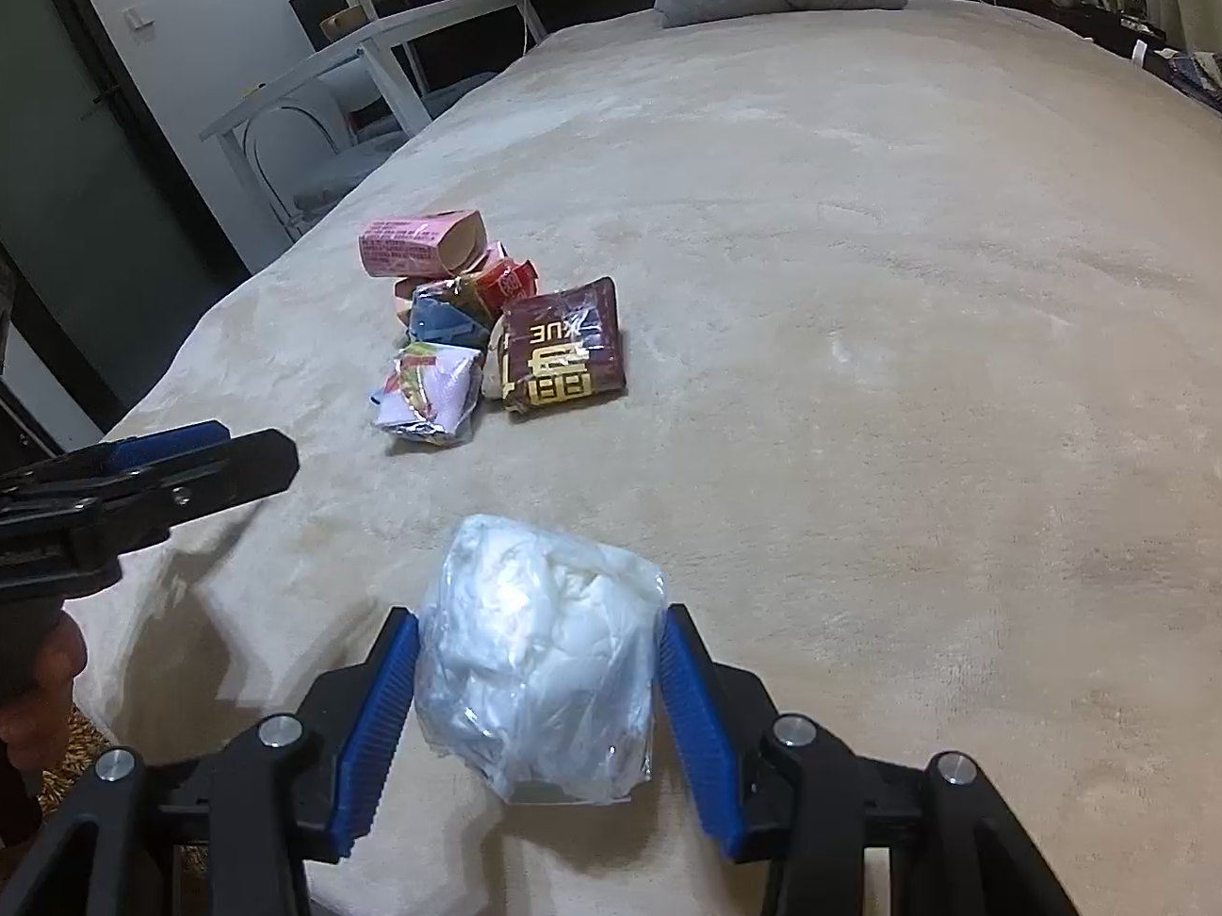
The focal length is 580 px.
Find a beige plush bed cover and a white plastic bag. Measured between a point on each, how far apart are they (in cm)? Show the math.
Beige plush bed cover: pixel (951, 435), depth ≈ 15.5 cm
White plastic bag: pixel (537, 627), depth ≈ 9.6 cm
Offset in the image plane ≈ 14.3 cm
Depth offset = 15.5 - 9.6 = 5.9 cm
Distance = sqrt(offset in the image plane^2 + depth offset^2) = sqrt(14.3^2 + 5.9^2) = 15.5 cm
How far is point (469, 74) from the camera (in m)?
1.65
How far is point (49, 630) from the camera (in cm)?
14.4
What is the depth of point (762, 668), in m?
0.14
